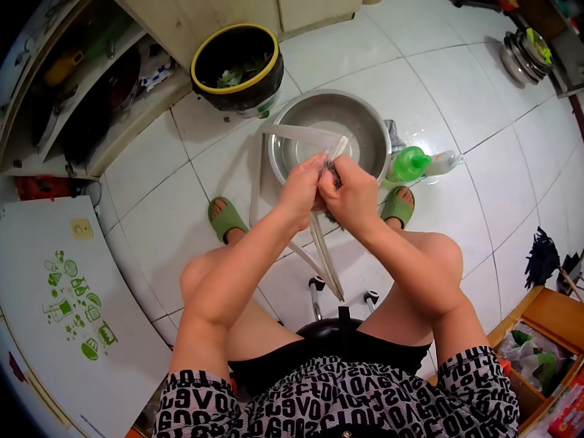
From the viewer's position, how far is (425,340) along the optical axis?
1.134 feet

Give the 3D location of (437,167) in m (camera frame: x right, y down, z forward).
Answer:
(0.441, -0.160, 0.572)

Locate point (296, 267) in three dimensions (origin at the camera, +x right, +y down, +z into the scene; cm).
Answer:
(1.5, 17.4, 79.8)

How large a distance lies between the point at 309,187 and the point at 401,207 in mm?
536

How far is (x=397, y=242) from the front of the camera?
30.3cm

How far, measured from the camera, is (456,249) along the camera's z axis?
0.332 meters

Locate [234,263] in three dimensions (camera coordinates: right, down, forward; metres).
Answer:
(-0.081, 0.062, 0.306)

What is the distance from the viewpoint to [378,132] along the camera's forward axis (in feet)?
2.166

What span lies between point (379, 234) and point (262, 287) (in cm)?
61.0

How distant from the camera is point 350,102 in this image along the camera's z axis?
63.0 centimetres

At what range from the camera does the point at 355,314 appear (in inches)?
31.38

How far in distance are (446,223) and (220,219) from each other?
2.902ft

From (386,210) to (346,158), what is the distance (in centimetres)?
51.5

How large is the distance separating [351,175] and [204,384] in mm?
316

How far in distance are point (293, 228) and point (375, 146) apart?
1.787 feet

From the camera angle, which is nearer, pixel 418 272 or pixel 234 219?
pixel 418 272

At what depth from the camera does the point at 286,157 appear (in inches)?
29.38

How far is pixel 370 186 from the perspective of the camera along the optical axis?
28.9 centimetres

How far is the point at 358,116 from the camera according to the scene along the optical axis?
0.673 meters
